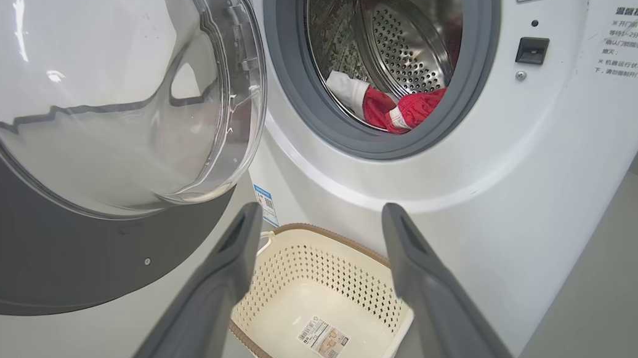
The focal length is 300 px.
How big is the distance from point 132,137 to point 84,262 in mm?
121

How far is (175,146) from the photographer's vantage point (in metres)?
0.26

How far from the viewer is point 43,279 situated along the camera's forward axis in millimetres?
222

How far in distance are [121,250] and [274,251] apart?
30.7 centimetres

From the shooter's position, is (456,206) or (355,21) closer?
(456,206)

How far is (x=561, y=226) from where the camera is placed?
285 millimetres

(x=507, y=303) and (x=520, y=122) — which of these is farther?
(x=507, y=303)

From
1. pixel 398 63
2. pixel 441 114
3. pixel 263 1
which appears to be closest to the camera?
pixel 441 114

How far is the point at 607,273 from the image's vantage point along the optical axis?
0.56 m

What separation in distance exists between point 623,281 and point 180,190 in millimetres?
754

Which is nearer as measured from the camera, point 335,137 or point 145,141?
point 145,141

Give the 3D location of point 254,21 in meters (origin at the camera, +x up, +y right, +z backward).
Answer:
(0.178, -0.073, -0.326)

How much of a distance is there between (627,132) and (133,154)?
0.38 m

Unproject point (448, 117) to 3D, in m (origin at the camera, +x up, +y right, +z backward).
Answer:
(0.067, 0.140, -0.323)

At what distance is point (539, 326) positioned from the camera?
1.180 feet

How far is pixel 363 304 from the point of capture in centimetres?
54.9

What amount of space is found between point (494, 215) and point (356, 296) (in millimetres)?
307

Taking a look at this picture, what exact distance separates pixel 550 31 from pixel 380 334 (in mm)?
473

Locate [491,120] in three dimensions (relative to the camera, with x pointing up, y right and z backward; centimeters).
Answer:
(5.9, 17.2, -29.9)

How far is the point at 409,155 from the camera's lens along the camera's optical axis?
0.39 m

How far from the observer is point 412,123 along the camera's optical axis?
1.394 feet

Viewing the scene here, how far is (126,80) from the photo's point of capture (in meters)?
0.21

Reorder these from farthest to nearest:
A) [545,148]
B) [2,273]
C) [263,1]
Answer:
[263,1]
[545,148]
[2,273]
